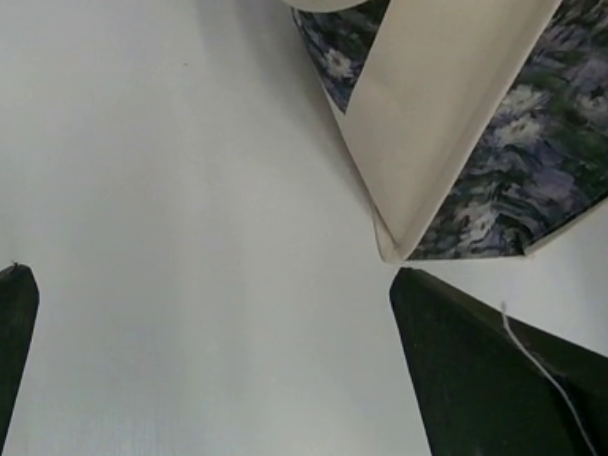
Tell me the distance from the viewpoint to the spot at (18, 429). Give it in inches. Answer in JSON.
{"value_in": 13.3}
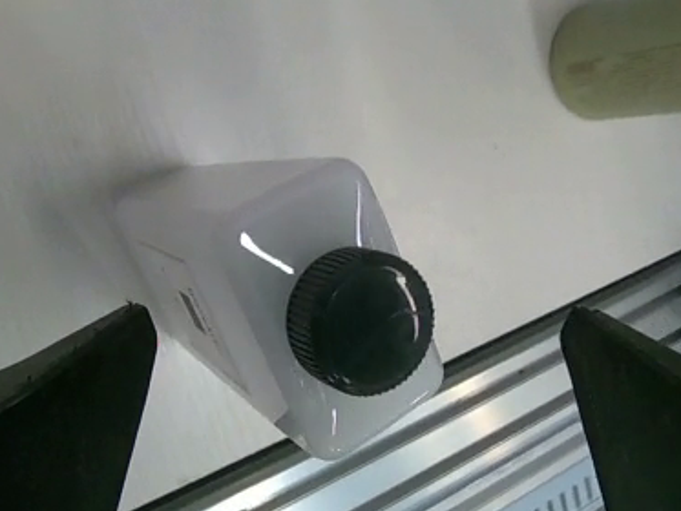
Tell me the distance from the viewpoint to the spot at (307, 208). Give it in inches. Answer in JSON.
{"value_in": 7.0}
